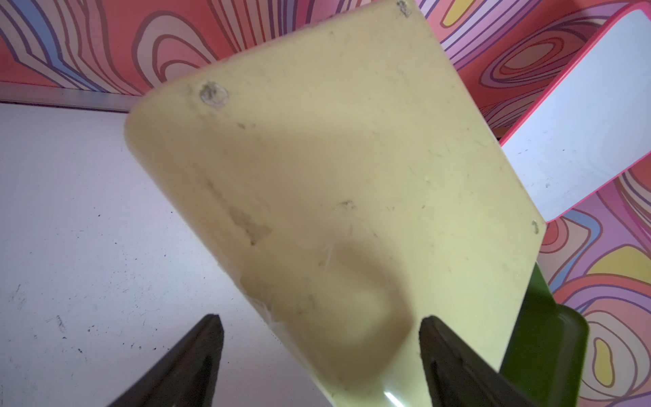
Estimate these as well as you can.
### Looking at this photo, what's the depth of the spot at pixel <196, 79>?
84 mm.

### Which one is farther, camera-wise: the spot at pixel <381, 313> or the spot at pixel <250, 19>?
The spot at pixel <250, 19>.

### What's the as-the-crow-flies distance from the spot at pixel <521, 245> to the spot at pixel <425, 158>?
107 mm.

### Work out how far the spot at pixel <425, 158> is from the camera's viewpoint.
131 mm.

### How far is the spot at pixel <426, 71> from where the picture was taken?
145 mm.

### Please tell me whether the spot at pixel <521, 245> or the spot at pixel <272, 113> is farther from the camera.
The spot at pixel <521, 245>.

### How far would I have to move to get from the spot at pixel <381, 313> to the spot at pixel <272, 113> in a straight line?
92 mm.

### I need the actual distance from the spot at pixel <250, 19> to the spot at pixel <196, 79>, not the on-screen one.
202 mm.

